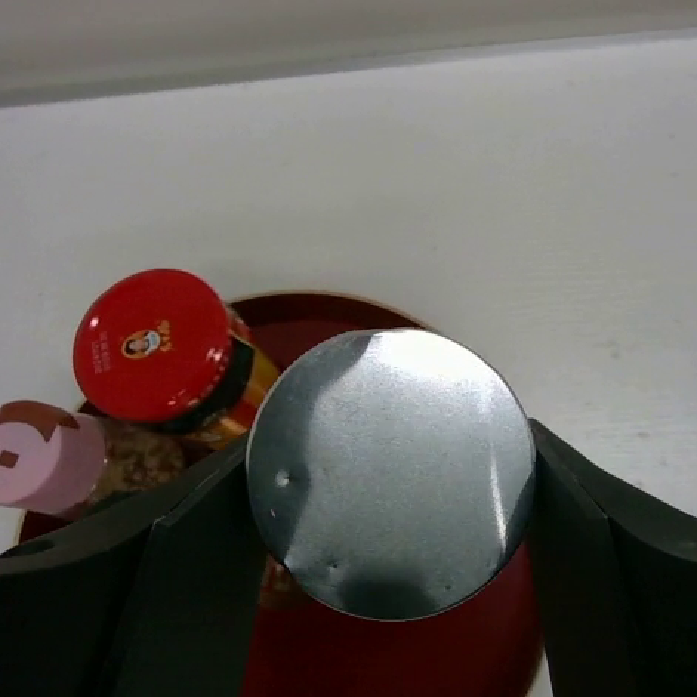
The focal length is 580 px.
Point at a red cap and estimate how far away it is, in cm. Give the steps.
Pixel: (153, 339)
Edge pixels: (74, 346), (230, 346)
Size in pixels = 230 - 74 = 156 px
Real size: about 6.5 cm
Depth = focal length * real size / size in pixels = 580 * 6.5 / 156 = 24.2 cm
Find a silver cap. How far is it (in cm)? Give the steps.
Pixel: (392, 455)
Edge pixels: (390, 330), (390, 619)
Size in pixels = 619 - 330 = 289 px
Real size: about 5.5 cm
Depth = focal length * real size / size in pixels = 580 * 5.5 / 289 = 11.0 cm
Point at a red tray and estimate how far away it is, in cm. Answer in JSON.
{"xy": [471, 657], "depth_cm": 30.9}
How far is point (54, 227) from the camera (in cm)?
42.5
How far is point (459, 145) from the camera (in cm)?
41.9
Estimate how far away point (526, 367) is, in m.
0.362
